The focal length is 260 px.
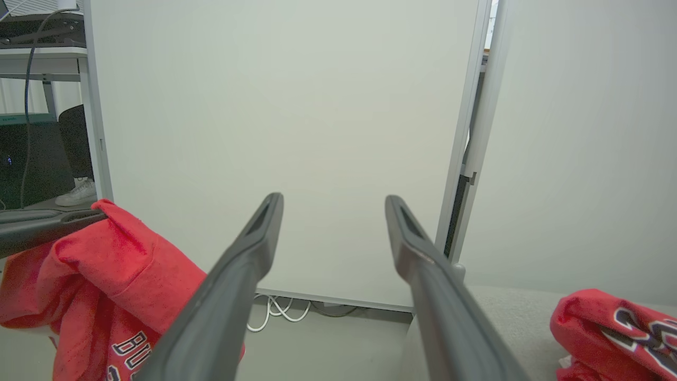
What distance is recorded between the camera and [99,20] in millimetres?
631

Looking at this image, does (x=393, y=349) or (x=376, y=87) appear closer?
(x=376, y=87)

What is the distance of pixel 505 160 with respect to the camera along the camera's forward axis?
623 mm

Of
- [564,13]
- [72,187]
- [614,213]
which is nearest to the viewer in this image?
[564,13]

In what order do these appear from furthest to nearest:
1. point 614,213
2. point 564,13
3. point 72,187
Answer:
point 72,187 > point 614,213 > point 564,13

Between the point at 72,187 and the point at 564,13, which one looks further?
the point at 72,187

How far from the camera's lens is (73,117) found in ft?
4.58

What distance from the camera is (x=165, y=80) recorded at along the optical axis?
25.88 inches

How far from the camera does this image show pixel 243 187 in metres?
0.72

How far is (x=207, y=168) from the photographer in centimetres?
71.3

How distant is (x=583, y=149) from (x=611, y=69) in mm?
183

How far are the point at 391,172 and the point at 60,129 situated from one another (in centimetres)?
206.2

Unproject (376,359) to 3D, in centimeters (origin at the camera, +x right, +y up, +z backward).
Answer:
(10.8, -45.6, -68.5)

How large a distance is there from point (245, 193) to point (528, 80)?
74.9 centimetres

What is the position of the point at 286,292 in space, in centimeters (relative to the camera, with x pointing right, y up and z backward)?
(-15.2, -31.9, -80.2)

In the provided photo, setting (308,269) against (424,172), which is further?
(308,269)

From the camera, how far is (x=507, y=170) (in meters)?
0.63

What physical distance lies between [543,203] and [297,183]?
2.088ft

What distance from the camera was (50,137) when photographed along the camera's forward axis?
1514mm

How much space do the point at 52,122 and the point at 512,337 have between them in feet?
7.82

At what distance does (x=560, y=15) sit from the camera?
1.705 feet

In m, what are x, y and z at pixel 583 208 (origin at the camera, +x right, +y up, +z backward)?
(0.627, -0.048, -0.631)

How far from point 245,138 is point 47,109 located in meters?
1.79
